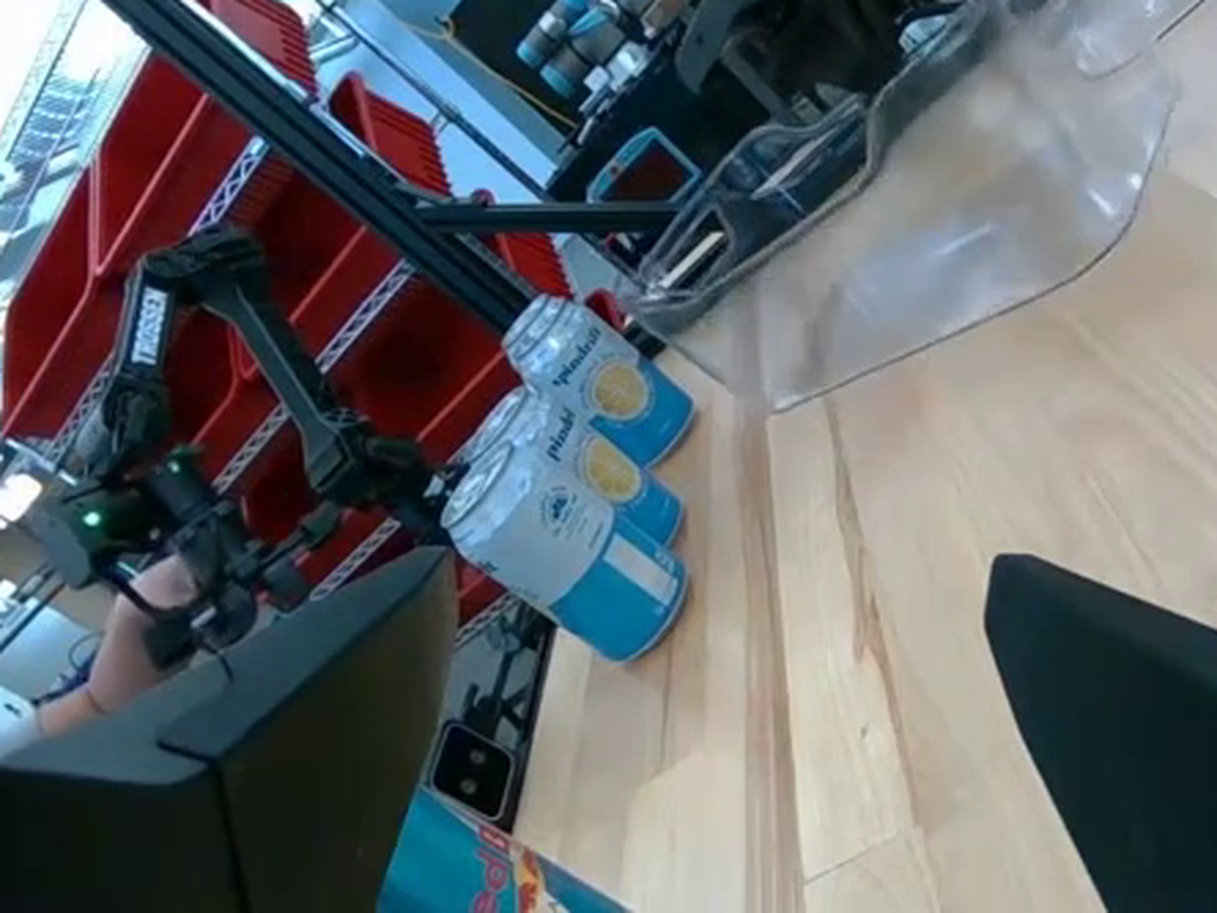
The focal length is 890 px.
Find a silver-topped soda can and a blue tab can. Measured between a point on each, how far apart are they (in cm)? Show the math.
Silver-topped soda can: pixel (538, 530), depth ≈ 42.7 cm
Blue tab can: pixel (459, 867), depth ≈ 23.8 cm
Offset across the image ≈ 6.9 cm
Depth offset = 42.7 - 23.8 = 18.9 cm
Total distance = √(offset across the image² + depth offset²) = √(6.9² + 18.9²) = 20.1 cm
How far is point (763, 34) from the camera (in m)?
0.47
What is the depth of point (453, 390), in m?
1.73
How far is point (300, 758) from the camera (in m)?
0.07
